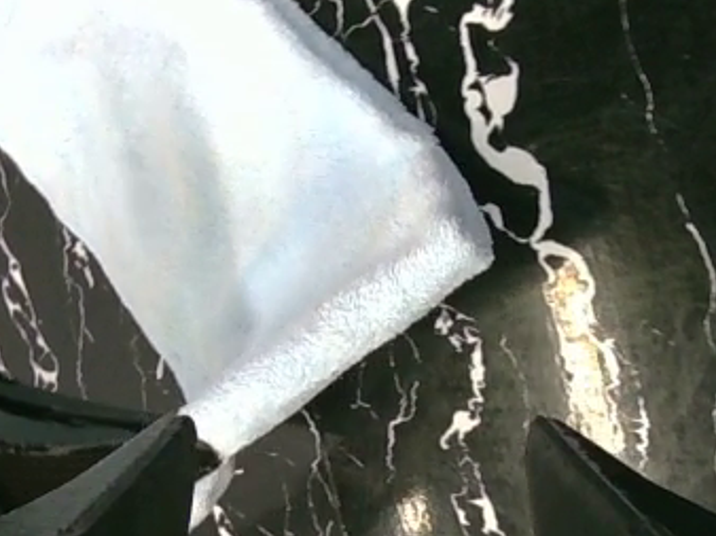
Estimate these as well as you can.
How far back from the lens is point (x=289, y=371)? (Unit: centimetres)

Approx. 28.9 centimetres

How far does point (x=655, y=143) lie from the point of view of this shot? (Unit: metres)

Approx. 0.279 metres

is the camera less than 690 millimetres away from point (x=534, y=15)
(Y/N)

Y

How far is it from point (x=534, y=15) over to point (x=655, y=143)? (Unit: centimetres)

Approx. 6.3 centimetres

